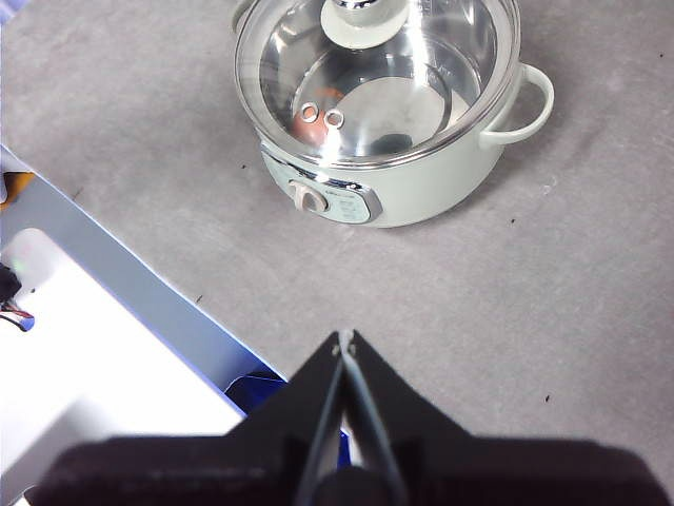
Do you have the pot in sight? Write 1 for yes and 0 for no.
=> 1
